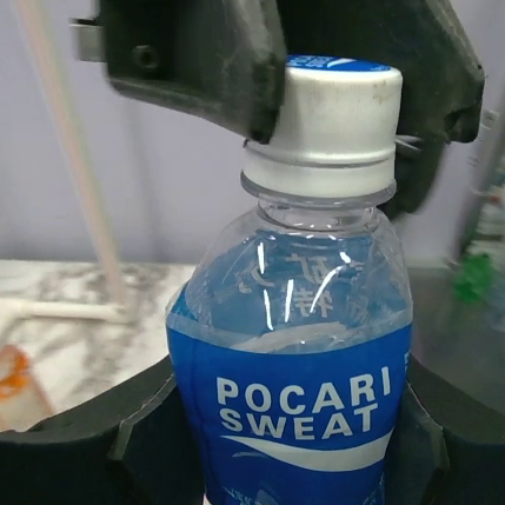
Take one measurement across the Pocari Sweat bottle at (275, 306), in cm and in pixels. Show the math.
Real size ≈ 5.2 cm
Opposite edges: (171, 306), (411, 306)
Size in the image = 411 - 171 = 240 px
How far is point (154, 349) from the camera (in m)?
0.76
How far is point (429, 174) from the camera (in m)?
0.46
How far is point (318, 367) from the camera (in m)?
0.09
